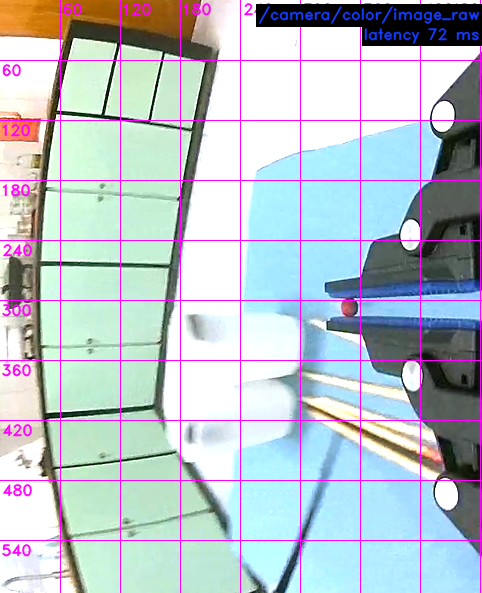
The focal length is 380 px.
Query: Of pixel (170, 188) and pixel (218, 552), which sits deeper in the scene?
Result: pixel (170, 188)
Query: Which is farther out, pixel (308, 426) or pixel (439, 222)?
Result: pixel (308, 426)
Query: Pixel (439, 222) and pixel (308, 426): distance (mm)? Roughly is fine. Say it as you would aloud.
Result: three hundred sixty-two millimetres
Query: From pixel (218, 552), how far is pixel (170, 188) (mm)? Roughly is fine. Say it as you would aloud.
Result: one thousand seven hundred fifty-five millimetres
